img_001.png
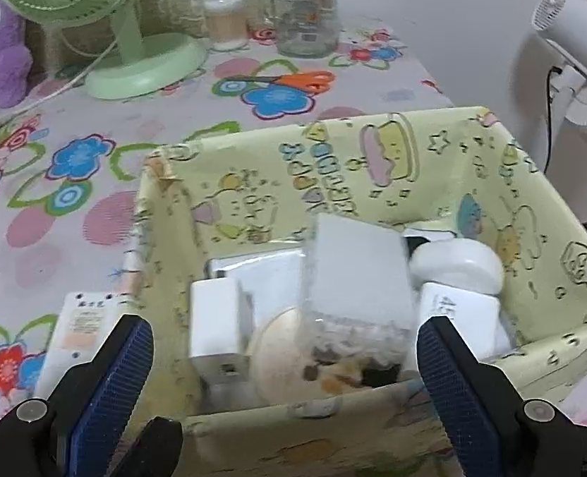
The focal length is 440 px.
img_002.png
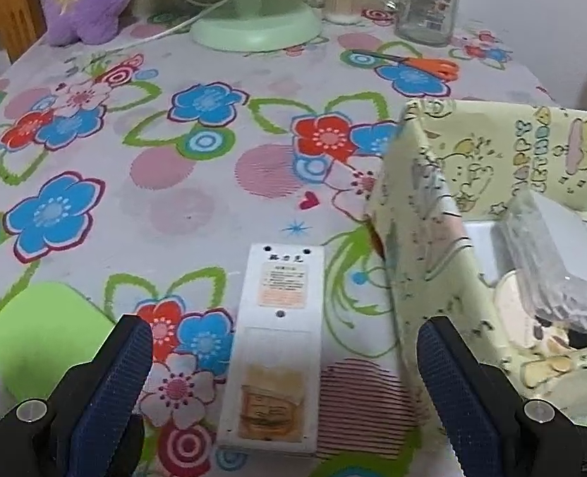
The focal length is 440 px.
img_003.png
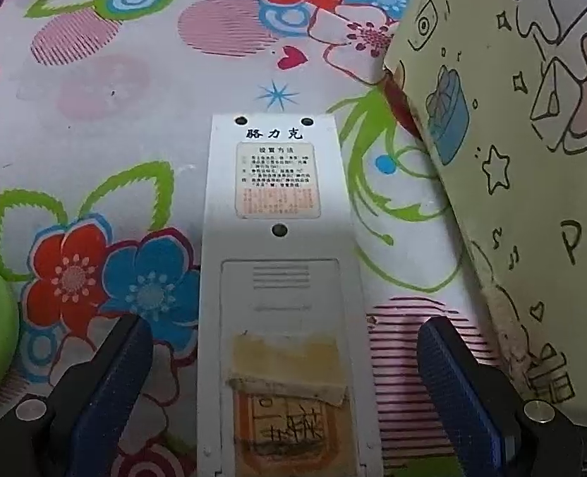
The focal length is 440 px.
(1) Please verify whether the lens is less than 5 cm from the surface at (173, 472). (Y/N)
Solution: N.
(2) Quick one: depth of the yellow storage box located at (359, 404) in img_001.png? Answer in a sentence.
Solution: Its depth is about 12.1 cm.
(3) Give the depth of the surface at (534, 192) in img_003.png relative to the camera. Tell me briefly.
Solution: Close to 9.9 cm.
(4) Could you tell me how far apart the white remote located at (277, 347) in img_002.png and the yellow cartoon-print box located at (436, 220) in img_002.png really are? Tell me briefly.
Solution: 9.7 cm
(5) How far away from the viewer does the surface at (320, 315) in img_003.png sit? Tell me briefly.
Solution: Looks like 11.1 cm.
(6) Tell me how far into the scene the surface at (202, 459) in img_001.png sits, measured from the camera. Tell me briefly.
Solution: Roughly 13.1 cm from the viewpoint.
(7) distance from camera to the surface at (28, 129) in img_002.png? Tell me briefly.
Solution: Roughly 37.4 cm.
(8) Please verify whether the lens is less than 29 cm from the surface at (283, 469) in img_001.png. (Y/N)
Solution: Y.
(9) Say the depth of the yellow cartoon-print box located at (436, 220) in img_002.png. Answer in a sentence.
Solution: It's about 16.7 cm away.
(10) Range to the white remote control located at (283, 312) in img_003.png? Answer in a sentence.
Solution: The camera is 11.0 cm from the white remote control located at (283, 312) in img_003.png.
